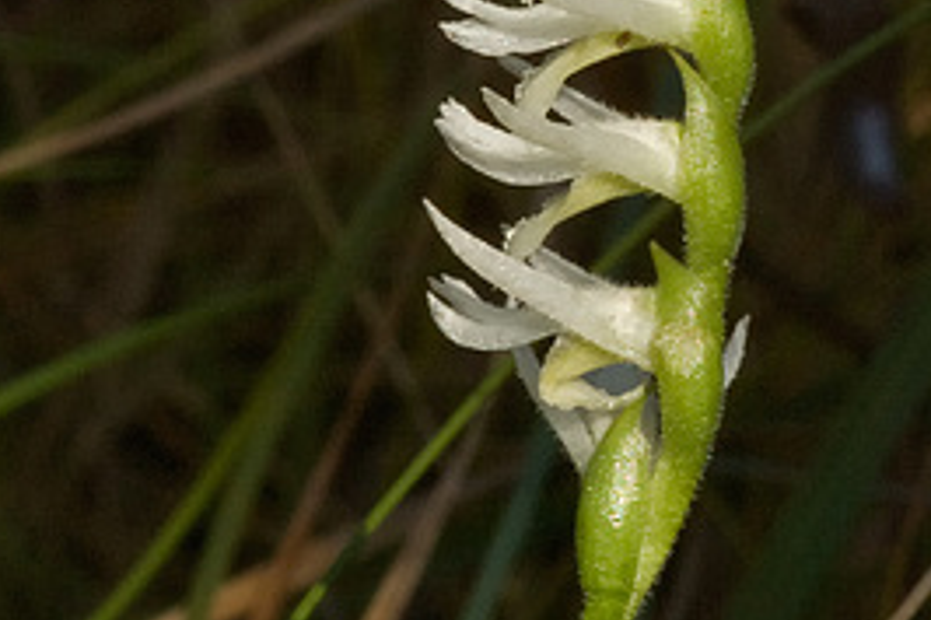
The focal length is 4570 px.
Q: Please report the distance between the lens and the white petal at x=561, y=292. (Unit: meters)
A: 0.227 m
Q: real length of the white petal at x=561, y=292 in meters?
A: 0.012 m
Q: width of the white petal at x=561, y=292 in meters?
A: 0.003 m
